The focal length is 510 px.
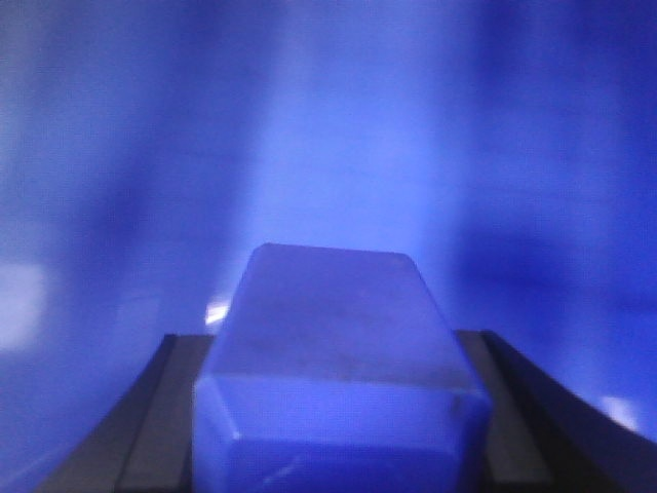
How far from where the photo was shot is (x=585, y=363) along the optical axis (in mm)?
300

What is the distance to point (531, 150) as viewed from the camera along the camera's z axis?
33.7cm

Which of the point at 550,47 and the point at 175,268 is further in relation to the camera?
the point at 550,47

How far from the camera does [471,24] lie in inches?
14.22

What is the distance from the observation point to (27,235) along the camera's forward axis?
1.045 feet

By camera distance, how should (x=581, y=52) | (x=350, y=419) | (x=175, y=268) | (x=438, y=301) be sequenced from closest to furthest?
(x=350, y=419), (x=438, y=301), (x=175, y=268), (x=581, y=52)

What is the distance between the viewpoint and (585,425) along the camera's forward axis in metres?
0.076

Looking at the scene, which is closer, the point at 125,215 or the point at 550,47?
the point at 125,215

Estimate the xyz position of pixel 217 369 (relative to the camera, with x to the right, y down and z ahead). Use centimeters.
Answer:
(-1.5, 1.9, 7.0)

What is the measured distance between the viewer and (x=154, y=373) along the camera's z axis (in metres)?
0.093

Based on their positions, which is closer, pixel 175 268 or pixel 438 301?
pixel 438 301

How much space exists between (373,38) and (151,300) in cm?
23.2

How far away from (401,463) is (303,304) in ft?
0.106

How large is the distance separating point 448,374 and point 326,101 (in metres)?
0.297

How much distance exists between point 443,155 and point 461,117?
29 millimetres

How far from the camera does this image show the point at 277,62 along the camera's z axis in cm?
35.6

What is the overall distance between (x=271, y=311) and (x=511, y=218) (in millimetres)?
271

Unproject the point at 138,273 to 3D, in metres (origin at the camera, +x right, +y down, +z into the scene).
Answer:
(-0.119, 0.027, 0.321)

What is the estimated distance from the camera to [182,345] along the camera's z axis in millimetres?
102

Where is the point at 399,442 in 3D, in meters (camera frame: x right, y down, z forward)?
(0.010, 0.028, 0.068)

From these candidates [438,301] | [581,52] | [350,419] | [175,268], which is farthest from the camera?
[581,52]

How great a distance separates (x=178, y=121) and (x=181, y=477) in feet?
0.996

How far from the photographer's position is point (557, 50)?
1.170 feet
